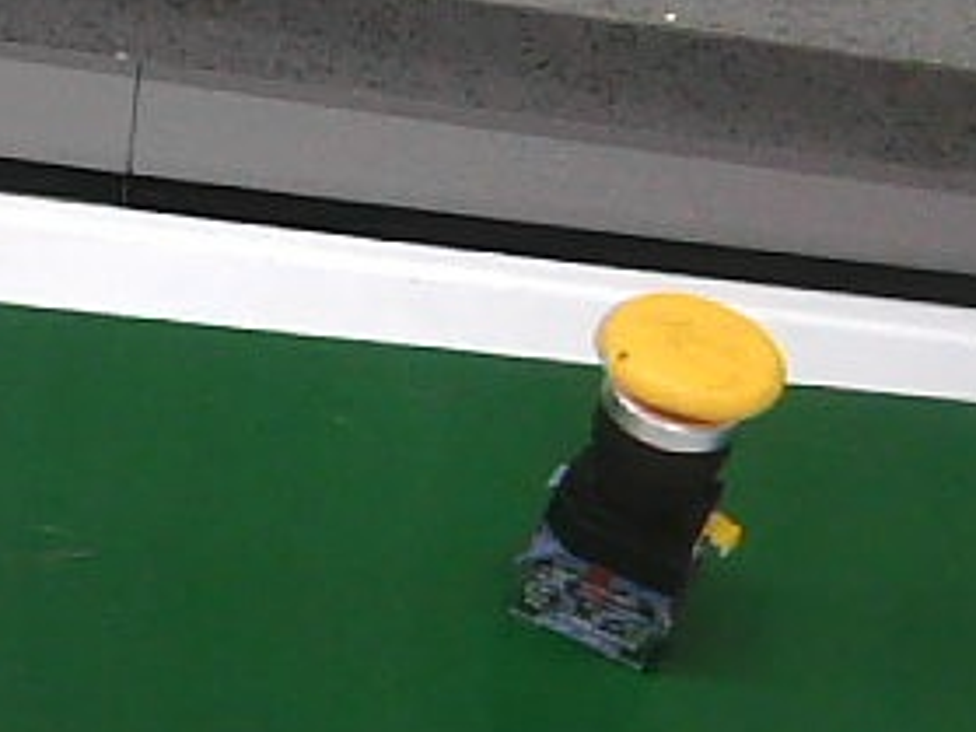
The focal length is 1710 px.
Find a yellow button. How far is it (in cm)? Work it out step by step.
Pixel: (687, 358)
Edge pixels: (603, 358), (781, 358)
Apparent span = 781 − 603 = 178 px
Physical span ≈ 3.6 cm
Depth = focal length × physical span ÷ apparent span = 1710 × 3.6 ÷ 178 = 34.6 cm
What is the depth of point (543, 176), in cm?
60.7
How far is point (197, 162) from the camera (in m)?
0.601
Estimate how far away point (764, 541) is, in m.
0.414
